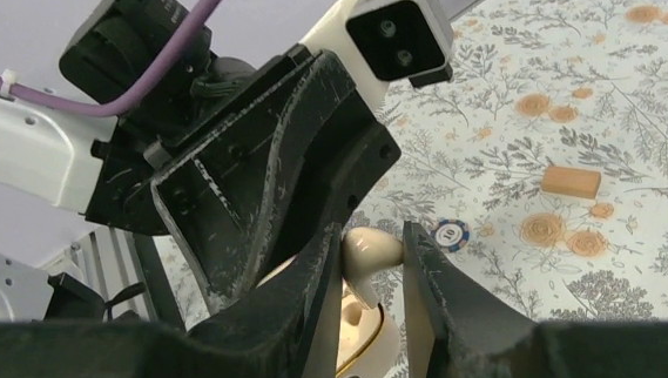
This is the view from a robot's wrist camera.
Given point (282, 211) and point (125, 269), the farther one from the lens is point (125, 269).
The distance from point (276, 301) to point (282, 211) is 108 mm.
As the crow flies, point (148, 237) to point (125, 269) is 51 mm.
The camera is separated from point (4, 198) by 699 mm.
